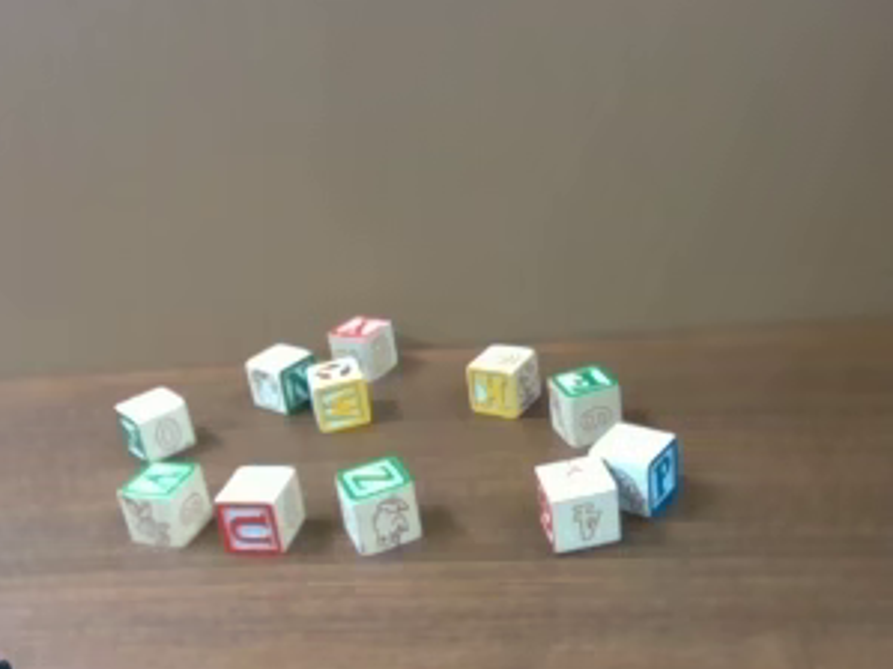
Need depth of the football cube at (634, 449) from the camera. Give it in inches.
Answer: 17.4 inches
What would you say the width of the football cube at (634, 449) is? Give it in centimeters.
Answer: 3.3 centimeters
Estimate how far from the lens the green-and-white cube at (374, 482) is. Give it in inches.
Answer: 17.4 inches
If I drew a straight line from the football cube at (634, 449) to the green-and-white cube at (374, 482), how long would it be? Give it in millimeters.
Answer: 119 millimeters
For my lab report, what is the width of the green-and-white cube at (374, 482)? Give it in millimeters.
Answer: 35 millimeters
